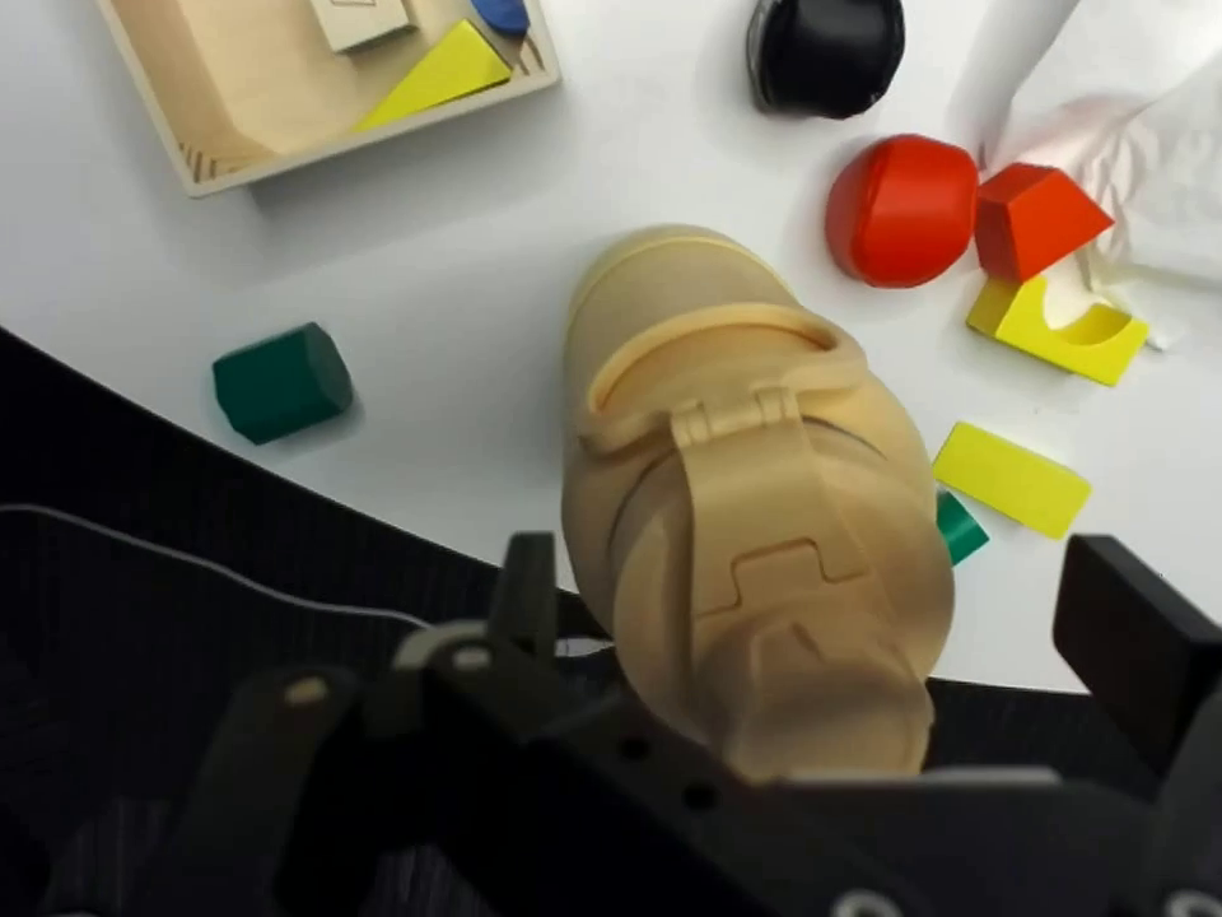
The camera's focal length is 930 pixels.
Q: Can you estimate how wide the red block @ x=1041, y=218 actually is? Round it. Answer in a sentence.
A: The span of the red block @ x=1041, y=218 from edge to edge is 4 cm.
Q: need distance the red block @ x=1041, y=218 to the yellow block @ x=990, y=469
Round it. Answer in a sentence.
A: The distance from the red block @ x=1041, y=218 to the yellow block @ x=990, y=469 is 12 cm.
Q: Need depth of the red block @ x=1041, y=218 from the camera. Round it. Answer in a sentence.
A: The estimated depth of the red block @ x=1041, y=218 from the camera is 36 cm.
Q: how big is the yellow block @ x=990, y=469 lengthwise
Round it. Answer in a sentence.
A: At full length, the yellow block @ x=990, y=469 measures close to 6 cm.
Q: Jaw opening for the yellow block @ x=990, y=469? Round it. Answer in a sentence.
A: For the yellow block @ x=990, y=469, the width is 3 cm.
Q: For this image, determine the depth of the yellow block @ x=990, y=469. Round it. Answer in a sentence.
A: From the lens, the yellow block @ x=990, y=469 is about 43 cm away.
